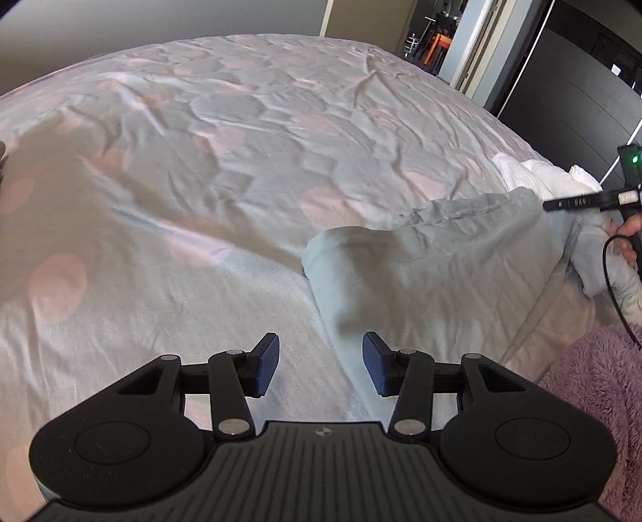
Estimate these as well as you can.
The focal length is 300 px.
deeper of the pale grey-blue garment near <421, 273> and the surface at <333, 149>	the surface at <333, 149>
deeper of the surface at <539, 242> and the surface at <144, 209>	the surface at <539, 242>
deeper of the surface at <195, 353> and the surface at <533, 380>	the surface at <533, 380>
